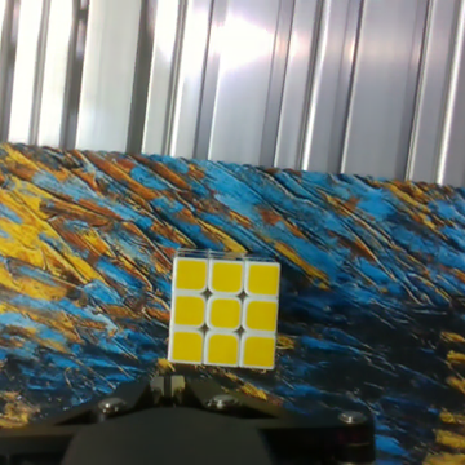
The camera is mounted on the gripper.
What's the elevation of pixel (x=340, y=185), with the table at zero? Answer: about 0 millimetres
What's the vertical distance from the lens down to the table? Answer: about 346 millimetres
